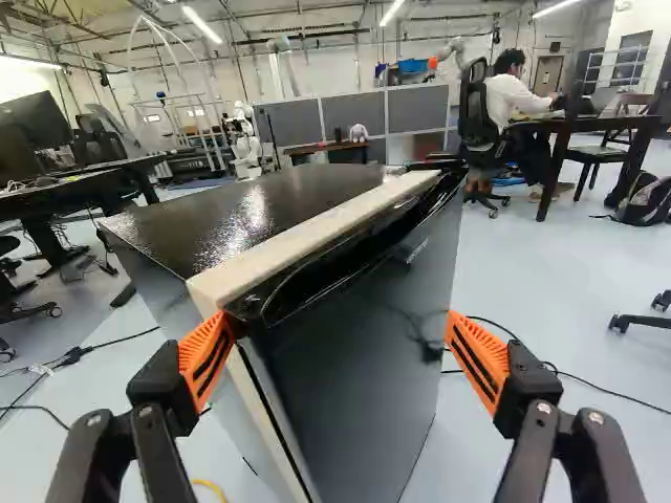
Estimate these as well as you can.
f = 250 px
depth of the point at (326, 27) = 580.1 centimeters
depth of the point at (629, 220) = 191.1 centimeters
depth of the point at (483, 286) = 143.9 centimeters
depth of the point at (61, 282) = 197.8 centimeters
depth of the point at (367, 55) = 619.0 centimeters
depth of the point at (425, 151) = 368.4 centimeters
